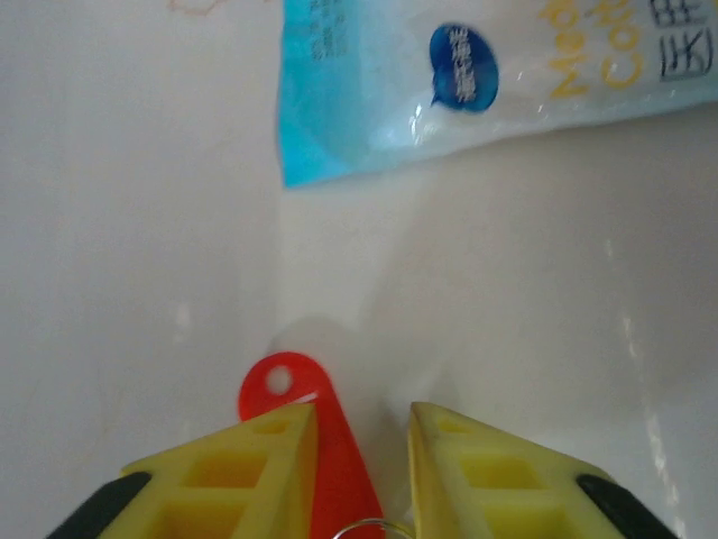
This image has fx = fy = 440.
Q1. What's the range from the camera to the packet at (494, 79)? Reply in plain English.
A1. The depth of the packet at (494, 79) is 0.099 metres.

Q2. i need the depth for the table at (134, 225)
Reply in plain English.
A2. The table at (134, 225) appears at a camera distance of 0.112 metres.

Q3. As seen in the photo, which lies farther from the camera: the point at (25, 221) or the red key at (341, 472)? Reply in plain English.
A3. Looking at the point at (25, 221) and the red key at (341, 472), the one further back is the point at (25, 221).

